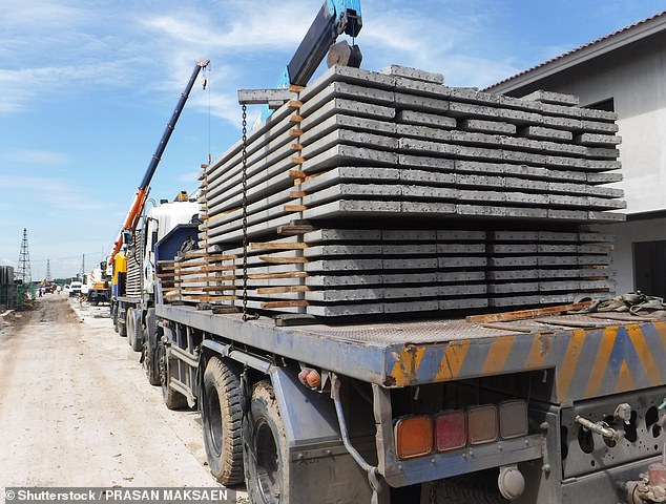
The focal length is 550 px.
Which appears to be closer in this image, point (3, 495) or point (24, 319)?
point (3, 495)

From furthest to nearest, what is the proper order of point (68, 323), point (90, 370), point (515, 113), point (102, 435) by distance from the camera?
point (68, 323) → point (90, 370) → point (102, 435) → point (515, 113)

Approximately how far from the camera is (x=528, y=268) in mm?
4258

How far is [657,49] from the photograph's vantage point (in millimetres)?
8586

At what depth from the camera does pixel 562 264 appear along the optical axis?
4348 mm

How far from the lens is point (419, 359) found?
7.76 ft

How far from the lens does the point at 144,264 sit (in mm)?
11523

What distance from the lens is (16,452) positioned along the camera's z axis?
236 inches

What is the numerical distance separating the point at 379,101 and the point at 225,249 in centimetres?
315

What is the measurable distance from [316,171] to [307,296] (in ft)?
2.87

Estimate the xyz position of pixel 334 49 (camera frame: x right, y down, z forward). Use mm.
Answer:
(14, -1797, 4867)

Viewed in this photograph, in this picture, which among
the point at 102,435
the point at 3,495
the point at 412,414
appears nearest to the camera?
the point at 412,414

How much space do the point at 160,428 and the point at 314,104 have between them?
504cm

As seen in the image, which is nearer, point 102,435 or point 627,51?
point 102,435

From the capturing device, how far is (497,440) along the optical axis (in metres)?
2.69

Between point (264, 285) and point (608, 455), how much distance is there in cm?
262

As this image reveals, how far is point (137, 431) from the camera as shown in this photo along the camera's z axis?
6812mm

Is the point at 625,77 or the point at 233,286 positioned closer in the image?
the point at 233,286

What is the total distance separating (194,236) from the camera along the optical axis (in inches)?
365

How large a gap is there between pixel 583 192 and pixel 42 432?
667 cm

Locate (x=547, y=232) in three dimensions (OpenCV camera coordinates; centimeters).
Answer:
(170, -15, 434)

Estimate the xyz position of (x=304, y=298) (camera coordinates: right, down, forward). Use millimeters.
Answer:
(-200, 323, 3787)

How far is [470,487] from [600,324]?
1.15 metres
